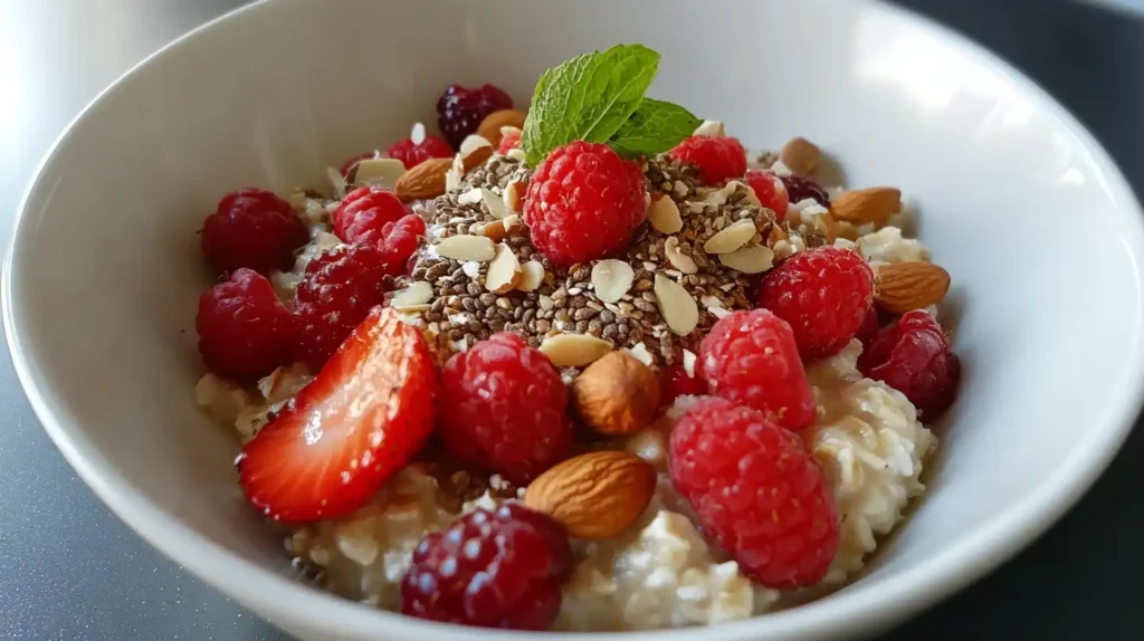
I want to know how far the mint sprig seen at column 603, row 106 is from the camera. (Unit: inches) 10 in
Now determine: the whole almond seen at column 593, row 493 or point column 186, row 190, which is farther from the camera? Point column 186, row 190
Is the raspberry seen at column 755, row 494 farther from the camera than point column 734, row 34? No
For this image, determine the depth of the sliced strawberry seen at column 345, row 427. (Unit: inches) 8 in
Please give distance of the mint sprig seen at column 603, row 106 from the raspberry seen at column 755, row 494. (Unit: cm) 8 cm
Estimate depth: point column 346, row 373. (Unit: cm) 22 cm
